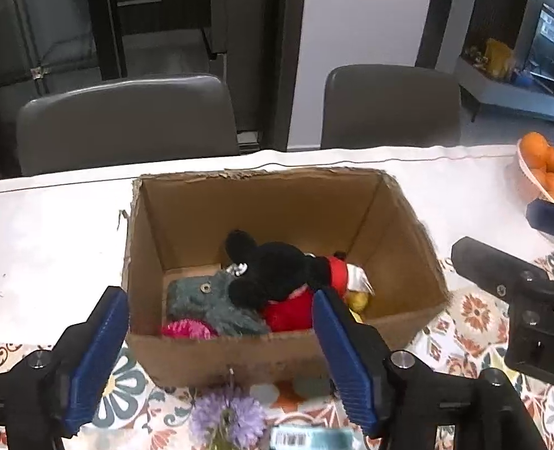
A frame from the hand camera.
Give the 3D distance separating the spot at pixel (7,276) and the spot at pixel (126,84). [inches] Round it.

Approximately 13 in

Given the spot at pixel (126,84) and the spot at pixel (441,166), return the one farther from the camera.

The spot at pixel (441,166)

how far away is the spot at pixel (156,422) from the camera in this shot
[inches] Round it.

Approximately 11 in

The spot at pixel (274,382) to the spot at pixel (2,310), how far in inches? Round it.

Approximately 13 in

Please estimate how far the spot at pixel (156,422) lies from the spot at pixel (469,5). [inches] Round it.

Approximately 119 in

